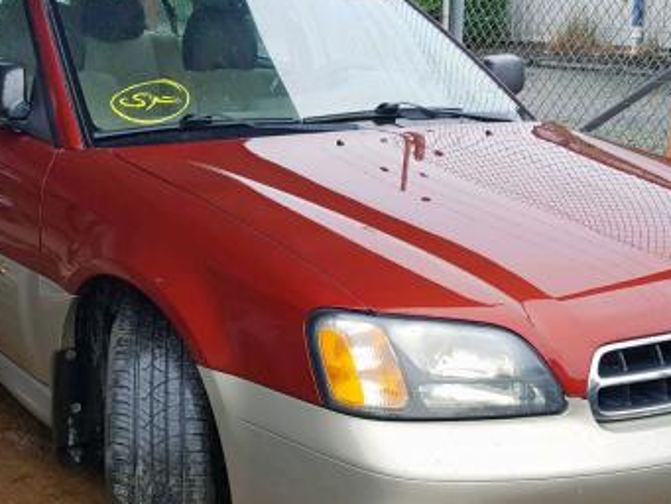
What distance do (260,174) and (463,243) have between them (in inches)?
24.1

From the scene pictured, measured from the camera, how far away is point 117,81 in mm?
3609

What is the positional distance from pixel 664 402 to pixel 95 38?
1987 mm

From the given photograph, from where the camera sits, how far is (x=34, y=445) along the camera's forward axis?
4.12m

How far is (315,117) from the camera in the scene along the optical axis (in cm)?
364

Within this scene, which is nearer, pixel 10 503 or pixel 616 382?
pixel 616 382

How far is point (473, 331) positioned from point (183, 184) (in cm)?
90

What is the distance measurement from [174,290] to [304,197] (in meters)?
0.37

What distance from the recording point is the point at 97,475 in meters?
3.84

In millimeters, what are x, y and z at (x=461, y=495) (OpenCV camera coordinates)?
(237, 458, 2382)

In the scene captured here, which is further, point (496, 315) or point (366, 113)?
point (366, 113)

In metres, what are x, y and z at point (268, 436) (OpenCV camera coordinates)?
(-0.14, 0.38, 2.58)

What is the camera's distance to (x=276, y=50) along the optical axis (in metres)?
3.83

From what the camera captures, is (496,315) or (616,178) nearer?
(496,315)

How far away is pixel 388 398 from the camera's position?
2455 millimetres

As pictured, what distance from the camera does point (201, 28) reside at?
3.79 meters

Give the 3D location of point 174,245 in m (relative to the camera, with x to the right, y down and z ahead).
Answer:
(-0.37, -0.02, 2.87)

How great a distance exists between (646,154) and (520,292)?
1341 mm

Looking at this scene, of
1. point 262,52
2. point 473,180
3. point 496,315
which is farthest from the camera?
point 262,52

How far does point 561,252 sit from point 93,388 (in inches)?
54.6

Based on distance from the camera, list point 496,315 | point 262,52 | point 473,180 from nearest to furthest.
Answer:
point 496,315 → point 473,180 → point 262,52

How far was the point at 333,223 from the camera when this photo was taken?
2.78 meters

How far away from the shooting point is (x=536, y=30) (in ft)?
44.8
